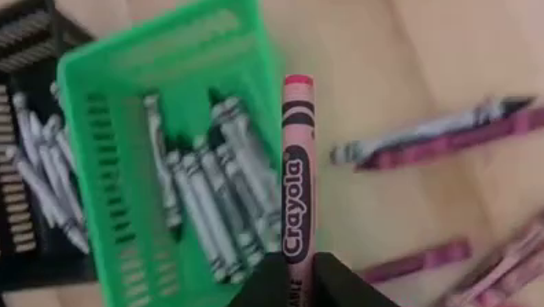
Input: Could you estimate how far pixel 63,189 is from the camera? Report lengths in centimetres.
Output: 28.5 centimetres.
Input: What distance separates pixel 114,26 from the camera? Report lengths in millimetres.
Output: 282 millimetres.
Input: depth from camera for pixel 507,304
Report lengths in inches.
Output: 7.8 inches.
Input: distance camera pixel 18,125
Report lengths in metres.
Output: 0.303 metres.
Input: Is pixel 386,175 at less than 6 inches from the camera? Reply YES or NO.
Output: NO.
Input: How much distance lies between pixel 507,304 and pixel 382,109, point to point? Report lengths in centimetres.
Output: 10.7 centimetres.
